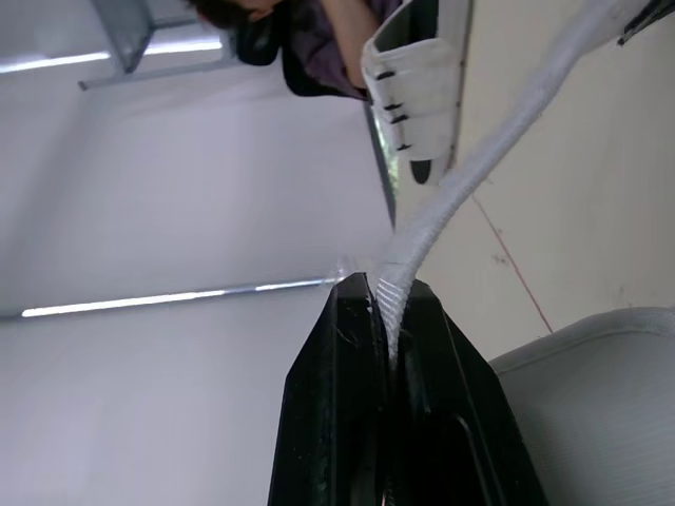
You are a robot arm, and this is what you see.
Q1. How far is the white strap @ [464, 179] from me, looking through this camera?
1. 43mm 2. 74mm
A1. 2

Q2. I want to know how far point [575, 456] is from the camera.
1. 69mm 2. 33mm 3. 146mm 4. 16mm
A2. 1

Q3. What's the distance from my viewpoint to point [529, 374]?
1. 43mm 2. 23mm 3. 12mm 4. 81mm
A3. 4

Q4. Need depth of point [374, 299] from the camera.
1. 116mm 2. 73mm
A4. 2

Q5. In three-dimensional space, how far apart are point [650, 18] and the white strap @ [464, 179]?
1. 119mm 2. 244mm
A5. 1

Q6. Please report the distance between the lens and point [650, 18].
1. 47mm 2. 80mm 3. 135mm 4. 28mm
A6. 3

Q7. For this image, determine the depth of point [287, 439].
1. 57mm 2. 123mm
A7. 1

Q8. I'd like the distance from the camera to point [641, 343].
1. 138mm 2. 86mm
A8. 2

